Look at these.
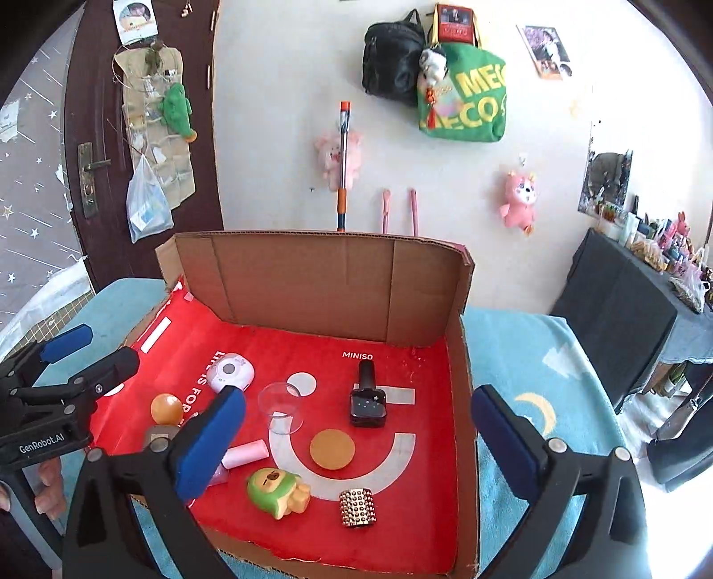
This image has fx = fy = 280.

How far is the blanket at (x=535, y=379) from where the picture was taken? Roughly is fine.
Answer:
29 centimeters
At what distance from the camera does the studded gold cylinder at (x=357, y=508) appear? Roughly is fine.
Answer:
16 centimeters
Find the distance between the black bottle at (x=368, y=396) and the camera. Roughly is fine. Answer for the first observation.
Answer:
25 centimeters
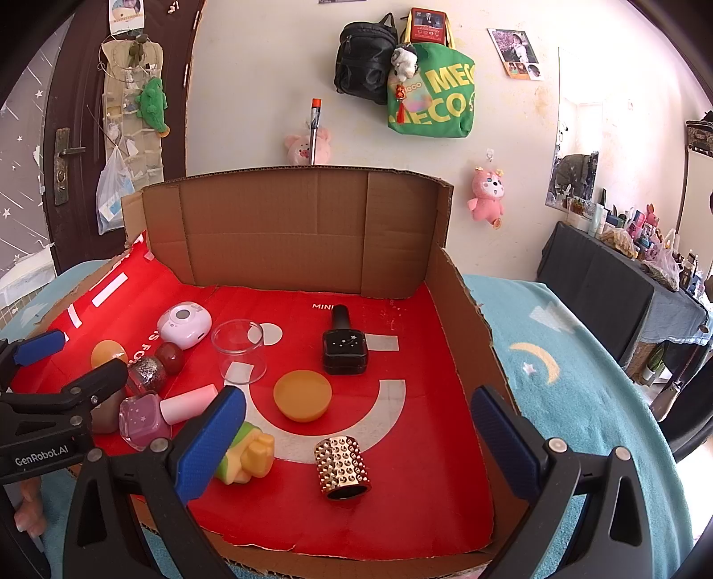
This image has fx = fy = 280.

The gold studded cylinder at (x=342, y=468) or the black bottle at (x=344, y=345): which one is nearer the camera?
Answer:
the gold studded cylinder
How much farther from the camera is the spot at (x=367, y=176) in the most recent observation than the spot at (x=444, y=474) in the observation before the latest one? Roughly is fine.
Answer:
5 centimeters
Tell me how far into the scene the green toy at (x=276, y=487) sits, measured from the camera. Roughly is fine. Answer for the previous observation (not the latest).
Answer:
16 centimeters
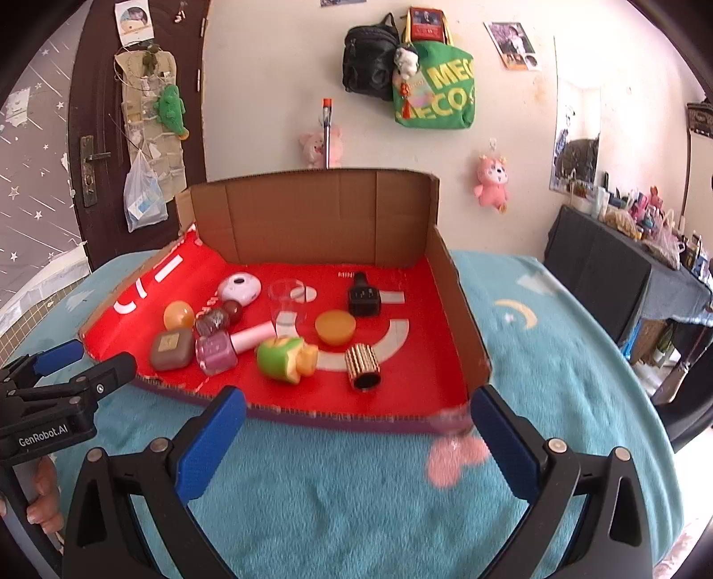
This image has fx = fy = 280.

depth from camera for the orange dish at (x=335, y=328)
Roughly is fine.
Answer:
25 centimeters
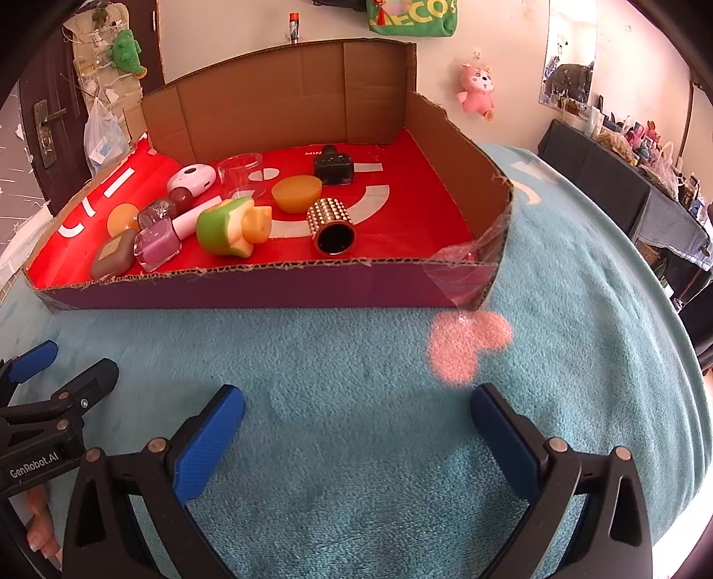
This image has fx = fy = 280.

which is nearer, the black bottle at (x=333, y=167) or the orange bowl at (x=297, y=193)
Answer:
the orange bowl
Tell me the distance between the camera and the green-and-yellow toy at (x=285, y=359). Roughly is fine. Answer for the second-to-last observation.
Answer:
19 centimeters
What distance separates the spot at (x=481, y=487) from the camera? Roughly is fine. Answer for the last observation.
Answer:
8 centimeters
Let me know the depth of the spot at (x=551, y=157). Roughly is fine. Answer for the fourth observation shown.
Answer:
88 centimeters
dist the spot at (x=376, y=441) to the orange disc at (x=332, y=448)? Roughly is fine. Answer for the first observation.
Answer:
5 centimeters
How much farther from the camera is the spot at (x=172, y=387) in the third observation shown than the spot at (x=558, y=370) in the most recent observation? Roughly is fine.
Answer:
5 centimeters
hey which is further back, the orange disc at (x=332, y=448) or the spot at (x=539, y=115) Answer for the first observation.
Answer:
the spot at (x=539, y=115)
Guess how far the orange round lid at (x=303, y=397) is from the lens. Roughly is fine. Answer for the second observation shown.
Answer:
16 centimeters
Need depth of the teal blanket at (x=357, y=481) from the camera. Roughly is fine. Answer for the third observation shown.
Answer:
15 centimeters
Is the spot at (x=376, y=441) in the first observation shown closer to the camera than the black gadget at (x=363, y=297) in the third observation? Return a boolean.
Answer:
true
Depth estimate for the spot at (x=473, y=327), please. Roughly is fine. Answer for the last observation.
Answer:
13 centimeters
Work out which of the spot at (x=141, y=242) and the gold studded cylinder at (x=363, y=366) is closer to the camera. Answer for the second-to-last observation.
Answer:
the gold studded cylinder at (x=363, y=366)
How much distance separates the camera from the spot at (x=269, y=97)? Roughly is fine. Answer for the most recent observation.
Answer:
24 centimeters
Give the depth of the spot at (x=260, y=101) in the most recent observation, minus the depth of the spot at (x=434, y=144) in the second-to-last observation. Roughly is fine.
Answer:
-76 centimeters
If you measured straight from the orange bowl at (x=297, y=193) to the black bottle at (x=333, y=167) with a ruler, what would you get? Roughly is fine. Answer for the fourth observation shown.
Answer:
5 centimeters
